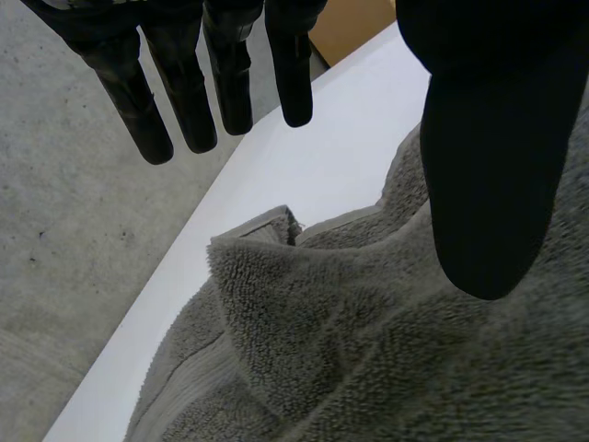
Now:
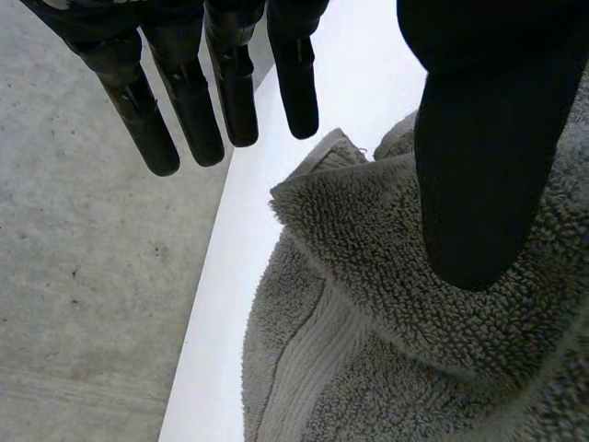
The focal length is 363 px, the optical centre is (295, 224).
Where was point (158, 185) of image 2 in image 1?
[145, 175]
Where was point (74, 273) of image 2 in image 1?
[41, 233]
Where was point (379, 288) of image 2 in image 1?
[252, 341]
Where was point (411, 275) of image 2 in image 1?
[276, 340]
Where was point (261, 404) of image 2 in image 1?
[151, 399]
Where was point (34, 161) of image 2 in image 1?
[40, 122]
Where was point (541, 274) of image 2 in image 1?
[337, 368]
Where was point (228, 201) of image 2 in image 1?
[203, 210]
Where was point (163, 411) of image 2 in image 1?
[78, 382]
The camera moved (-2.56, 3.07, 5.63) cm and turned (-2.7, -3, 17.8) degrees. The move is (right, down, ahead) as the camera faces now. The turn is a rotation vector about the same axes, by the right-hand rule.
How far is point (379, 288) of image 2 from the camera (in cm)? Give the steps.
In image 1: (252, 341)
Lens distortion: small
Corrected for the turn = (252, 341) rotated by (2.7, 3, -17.8) degrees = (306, 327)
Shift in x = 306 - 379 = -73 px
Pixels from centre = 306 - 295 = 11 px
Depth = (focal length * move right - pixels from centre * move ahead) / shift = (363 * (-2.56) - 11 * 5.63) / (-73) = (-929.28 - 61.93) / (-73) = -991.21 / (-73) = 13.6 cm
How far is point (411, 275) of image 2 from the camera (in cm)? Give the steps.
In image 1: (276, 340)
Lens distortion: small
Corrected for the turn = (276, 340) rotated by (2.7, 3, -17.8) degrees = (328, 319)
Shift in x = 328 - 411 = -83 px
Pixels from centre = 328 - 295 = 33 px
Depth = (focal length * move right - pixels from centre * move ahead) / shift = (363 * (-2.56) - 33 * 5.63) / (-83) = (-929.28 - 185.79) / (-83) = -1115.07 / (-83) = 13.4 cm
